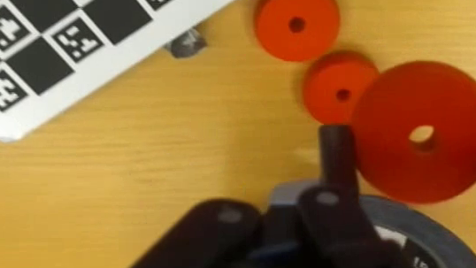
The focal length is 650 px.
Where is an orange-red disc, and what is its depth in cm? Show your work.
Position in the image: (422, 95)
Edges: (414, 62), (437, 200)
Apparent span = √((437 − 414)² + (200 − 62)²) = 140 px
Real span ≈ 3.6 cm
Depth = focal length × real span / apparent span = 650 × 3.6 / 140 = 16.7 cm
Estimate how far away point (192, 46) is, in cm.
27.8
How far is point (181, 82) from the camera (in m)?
0.295
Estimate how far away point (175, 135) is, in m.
0.310
